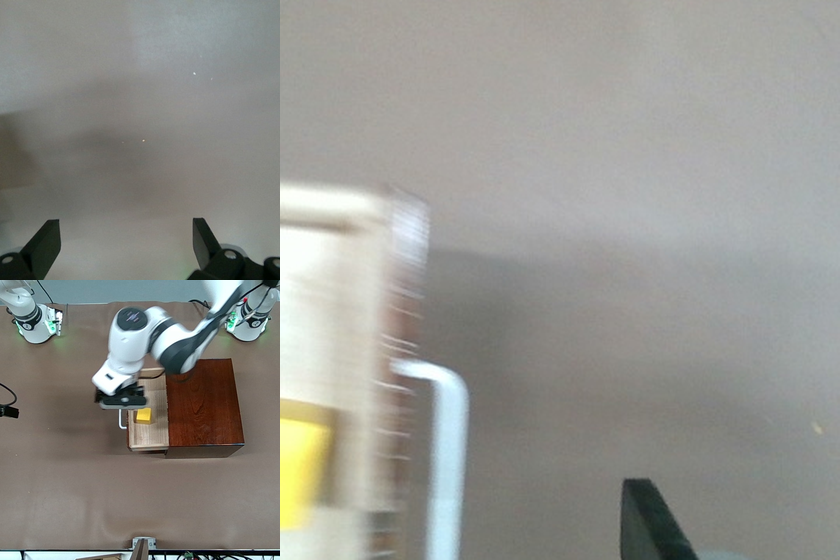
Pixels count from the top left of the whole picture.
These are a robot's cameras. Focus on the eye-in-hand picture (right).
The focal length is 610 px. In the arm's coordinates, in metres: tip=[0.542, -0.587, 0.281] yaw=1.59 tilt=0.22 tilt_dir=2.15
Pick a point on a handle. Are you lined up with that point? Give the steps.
Handle: at (451, 479)
Going straight down, the gripper lands at: (395, 380)
Gap right in the picture ≈ 0.041 m
Gap up in the picture ≈ -0.076 m
Picture right, in the arm's axes = (cos(yaw), sin(yaw)) = (cos(1.59), sin(1.59)) = (-0.019, 1.000)
Picture up, in the arm's axes = (-sin(yaw), cos(yaw)) = (-1.000, -0.019)
Move = gap right * picture right + gap up * picture up = 0.041 * (-0.019, 1.000) + (-0.076) * (-1.000, -0.019) = (0.075, 0.042) m
Target = tip + move = (0.542, -0.587) + (0.075, 0.042) = (0.617, -0.545) m
Length of the move = sqrt(0.075^2 + 0.042^2) = 0.086 m
Lined up (within 0.02 m)? 0.086 >= 0.02, so no
